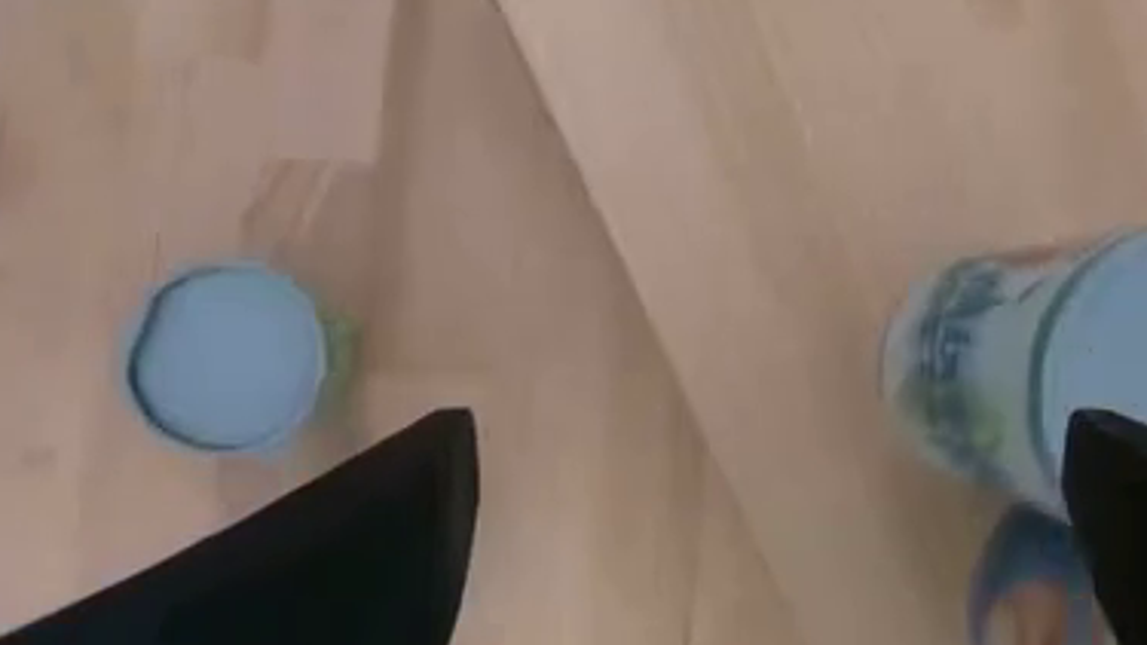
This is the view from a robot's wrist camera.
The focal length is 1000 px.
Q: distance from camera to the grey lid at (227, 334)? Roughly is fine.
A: About 32 cm.
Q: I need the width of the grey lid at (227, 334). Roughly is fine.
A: I'd estimate 6 cm.
